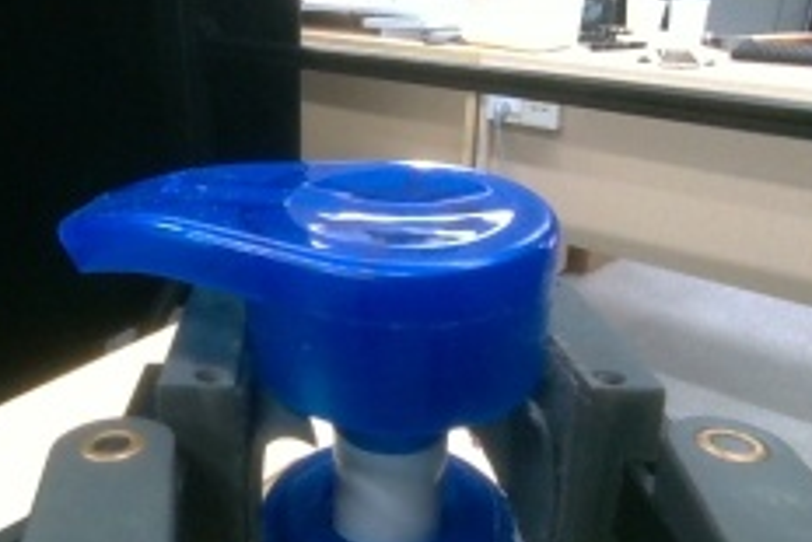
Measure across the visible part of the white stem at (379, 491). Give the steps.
Actual size ~ 1.0 cm
Edge pixels: (336, 487), (434, 497)
Size in the image = sqrt((434 - 336)**2 + (497 - 487)**2) = 99 px
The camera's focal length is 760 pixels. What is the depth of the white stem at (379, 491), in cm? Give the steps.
Depth = focal length * actual size / size in the image = 760 * 1.0 / 99 = 7.7 cm
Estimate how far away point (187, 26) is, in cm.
151.6
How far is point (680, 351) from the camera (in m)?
1.842
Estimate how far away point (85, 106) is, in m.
1.488
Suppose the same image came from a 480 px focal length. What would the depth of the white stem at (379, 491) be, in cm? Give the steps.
Depth = focal length * actual size / size in the image = 480 * 1.0 / 99 = 4.8 cm
